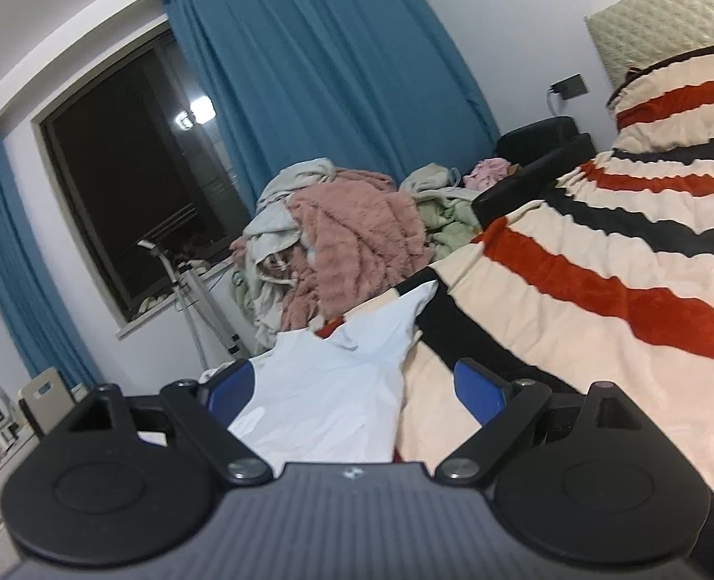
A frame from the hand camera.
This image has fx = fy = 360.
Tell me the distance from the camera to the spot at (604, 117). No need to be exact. 45 inches
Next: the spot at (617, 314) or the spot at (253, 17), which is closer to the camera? the spot at (617, 314)
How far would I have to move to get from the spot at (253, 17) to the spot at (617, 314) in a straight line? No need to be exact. 82 inches
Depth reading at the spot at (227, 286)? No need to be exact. 67 inches
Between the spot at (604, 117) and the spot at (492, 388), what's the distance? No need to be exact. 64 inches
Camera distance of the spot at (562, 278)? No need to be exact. 20 inches
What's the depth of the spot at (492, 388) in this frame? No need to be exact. 4 inches
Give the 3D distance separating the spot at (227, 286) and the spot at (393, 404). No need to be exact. 56 inches
